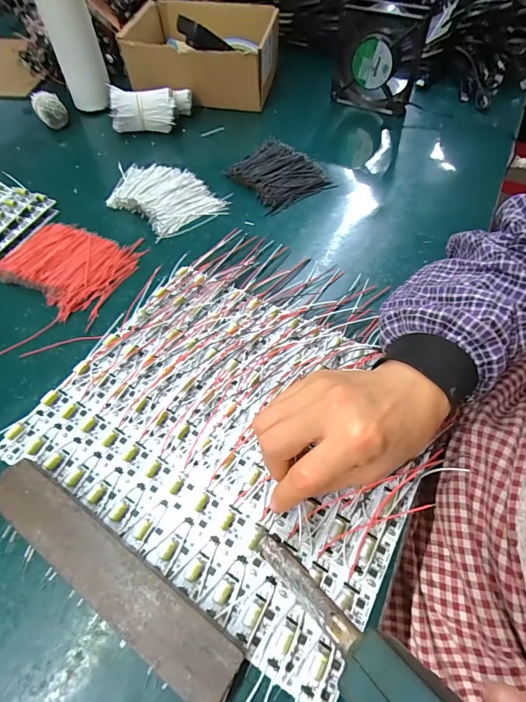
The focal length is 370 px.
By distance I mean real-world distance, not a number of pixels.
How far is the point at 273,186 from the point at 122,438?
34.8 centimetres

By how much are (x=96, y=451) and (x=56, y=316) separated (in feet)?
0.51

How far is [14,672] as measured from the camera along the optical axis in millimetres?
217

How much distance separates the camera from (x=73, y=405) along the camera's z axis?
1.024 feet

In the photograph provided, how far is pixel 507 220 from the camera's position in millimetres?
315

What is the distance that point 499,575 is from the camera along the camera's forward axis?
280 millimetres

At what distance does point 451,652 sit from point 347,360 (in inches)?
9.69

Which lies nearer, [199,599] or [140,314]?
[199,599]

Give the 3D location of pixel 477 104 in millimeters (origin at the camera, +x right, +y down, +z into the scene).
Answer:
(330, -379, 575)

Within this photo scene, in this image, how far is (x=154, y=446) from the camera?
29.2cm

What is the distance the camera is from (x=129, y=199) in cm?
46.2

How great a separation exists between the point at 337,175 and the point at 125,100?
0.34 meters

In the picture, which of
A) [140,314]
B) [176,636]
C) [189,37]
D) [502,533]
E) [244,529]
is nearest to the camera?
[176,636]

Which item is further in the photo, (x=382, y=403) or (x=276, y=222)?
(x=276, y=222)

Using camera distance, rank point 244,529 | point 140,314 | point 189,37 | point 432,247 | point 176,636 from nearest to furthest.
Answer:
point 176,636
point 244,529
point 140,314
point 432,247
point 189,37

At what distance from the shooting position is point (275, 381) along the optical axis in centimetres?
32.1

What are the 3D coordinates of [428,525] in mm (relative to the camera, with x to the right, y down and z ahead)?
(153, 161, 345)

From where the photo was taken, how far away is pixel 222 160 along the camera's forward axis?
1.884 ft

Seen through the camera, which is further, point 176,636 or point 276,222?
point 276,222

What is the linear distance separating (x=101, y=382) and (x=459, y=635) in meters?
0.35

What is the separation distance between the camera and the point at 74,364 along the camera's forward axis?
1.117 feet

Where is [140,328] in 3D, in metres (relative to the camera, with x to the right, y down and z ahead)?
(-0.118, -0.022, 0.358)

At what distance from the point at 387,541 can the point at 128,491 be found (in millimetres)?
185
